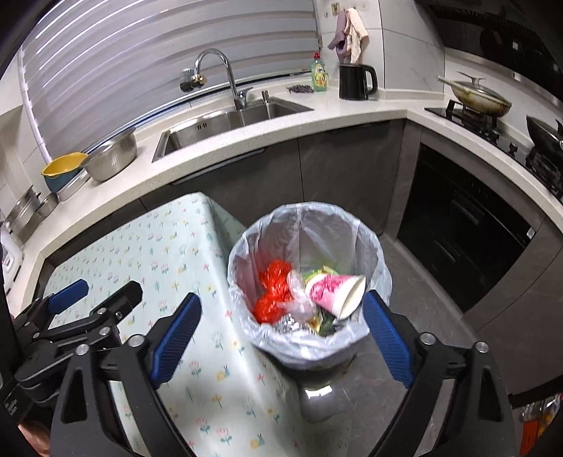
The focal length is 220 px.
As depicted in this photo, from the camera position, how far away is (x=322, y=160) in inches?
27.76

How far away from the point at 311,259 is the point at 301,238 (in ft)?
0.242

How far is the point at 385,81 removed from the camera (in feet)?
2.251

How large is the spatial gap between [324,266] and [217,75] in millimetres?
1037

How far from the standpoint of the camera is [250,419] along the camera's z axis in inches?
7.09

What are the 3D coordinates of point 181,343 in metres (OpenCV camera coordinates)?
(-0.042, 0.044, 0.075)

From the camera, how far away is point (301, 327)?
0.350 metres

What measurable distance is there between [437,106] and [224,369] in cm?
125.9

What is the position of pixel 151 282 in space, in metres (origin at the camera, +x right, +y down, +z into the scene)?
(-0.236, 0.081, 0.334)

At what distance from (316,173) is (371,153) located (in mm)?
259

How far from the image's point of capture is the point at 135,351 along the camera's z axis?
0.055 metres

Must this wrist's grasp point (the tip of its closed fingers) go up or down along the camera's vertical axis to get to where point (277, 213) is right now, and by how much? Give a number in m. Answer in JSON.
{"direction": "up", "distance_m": 0.078}

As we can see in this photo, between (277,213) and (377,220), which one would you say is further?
(377,220)

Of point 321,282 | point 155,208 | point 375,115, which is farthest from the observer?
point 375,115

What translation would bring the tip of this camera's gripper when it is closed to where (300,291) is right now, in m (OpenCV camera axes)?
(0.030, 0.063, 0.254)

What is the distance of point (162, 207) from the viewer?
0.492 metres

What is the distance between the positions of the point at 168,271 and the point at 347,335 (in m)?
0.307

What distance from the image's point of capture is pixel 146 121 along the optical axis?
0.821m

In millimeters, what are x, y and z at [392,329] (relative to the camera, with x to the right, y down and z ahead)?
(45, 38, 76)

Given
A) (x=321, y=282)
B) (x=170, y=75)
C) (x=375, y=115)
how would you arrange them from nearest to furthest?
(x=321, y=282) → (x=375, y=115) → (x=170, y=75)

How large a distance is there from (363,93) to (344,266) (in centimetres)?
74.3

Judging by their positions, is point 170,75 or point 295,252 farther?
point 170,75

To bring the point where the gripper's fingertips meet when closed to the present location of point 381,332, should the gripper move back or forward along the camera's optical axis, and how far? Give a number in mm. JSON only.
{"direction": "back", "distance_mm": 45}

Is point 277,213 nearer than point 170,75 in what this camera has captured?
Yes

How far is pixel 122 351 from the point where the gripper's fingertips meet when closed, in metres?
0.096

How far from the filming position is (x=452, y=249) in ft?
2.476

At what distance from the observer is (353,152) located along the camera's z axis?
0.731 m
